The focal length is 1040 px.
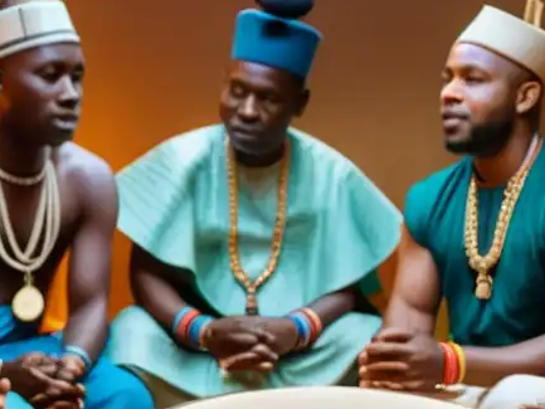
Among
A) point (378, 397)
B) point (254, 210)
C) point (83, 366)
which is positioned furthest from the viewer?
point (254, 210)

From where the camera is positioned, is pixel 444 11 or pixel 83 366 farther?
pixel 444 11

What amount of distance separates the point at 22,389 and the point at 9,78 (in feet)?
3.26

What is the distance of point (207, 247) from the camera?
3766 mm

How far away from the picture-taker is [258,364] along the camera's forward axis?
134 inches

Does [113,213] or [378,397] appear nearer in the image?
[378,397]

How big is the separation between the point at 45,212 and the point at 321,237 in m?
1.00

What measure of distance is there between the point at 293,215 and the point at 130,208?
1.95 feet

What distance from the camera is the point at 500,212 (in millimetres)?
3346

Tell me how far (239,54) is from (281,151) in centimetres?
41

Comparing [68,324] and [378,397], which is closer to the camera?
[378,397]

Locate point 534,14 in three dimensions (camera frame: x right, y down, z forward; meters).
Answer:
(0.86, -0.63, 3.43)

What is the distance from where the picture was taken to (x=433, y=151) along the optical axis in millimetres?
4470

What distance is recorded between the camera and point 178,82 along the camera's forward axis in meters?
4.46

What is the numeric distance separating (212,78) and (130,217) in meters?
1.01

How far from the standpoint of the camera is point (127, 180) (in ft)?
12.4

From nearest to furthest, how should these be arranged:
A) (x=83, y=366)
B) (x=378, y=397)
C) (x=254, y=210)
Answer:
(x=378, y=397) → (x=83, y=366) → (x=254, y=210)

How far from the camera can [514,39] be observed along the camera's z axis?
3.32m

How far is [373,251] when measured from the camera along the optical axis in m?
3.78

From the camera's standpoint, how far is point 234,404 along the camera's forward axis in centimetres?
201

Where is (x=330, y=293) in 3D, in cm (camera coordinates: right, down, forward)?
(21, 32, 373)

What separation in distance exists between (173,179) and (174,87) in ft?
2.77

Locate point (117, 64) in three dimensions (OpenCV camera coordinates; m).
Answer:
(-0.66, -0.60, 4.43)
